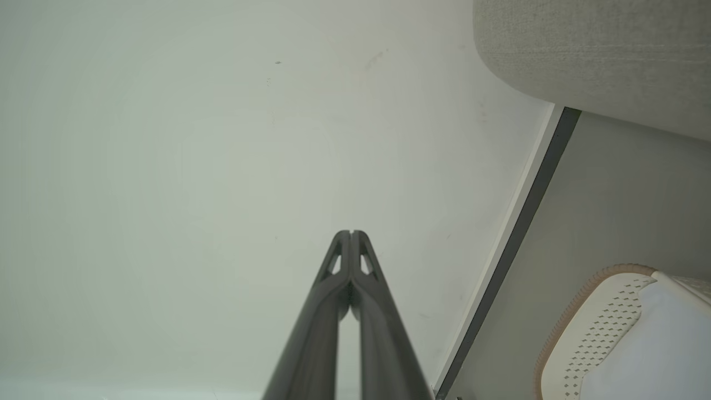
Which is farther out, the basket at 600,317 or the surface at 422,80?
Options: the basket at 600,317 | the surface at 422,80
the surface at 422,80
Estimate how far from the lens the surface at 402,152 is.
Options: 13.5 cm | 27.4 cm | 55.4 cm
55.4 cm
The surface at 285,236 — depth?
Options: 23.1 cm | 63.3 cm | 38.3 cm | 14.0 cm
63.3 cm
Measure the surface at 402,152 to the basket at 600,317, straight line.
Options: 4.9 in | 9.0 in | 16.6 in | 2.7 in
16.6 in
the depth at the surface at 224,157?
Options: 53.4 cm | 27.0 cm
53.4 cm
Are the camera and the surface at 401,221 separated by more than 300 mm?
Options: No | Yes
Yes
